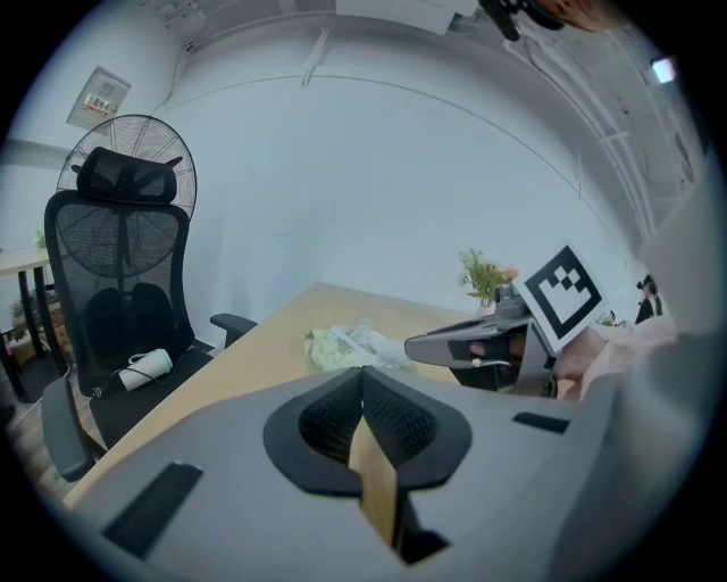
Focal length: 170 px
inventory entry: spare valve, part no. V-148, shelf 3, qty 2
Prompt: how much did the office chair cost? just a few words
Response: can't tell from the photo

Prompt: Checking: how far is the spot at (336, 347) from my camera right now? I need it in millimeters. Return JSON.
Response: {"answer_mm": 230}

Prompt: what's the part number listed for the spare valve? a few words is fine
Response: part no. V-148

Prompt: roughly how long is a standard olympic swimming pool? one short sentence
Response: an olympic swimming pool is 50 metres long.

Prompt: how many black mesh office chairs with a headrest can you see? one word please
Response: one

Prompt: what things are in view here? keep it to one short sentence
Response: there's a black office chair, a wooden table, a crumpled plastic bag, a green plant, a black and white marker and some grey grippers.

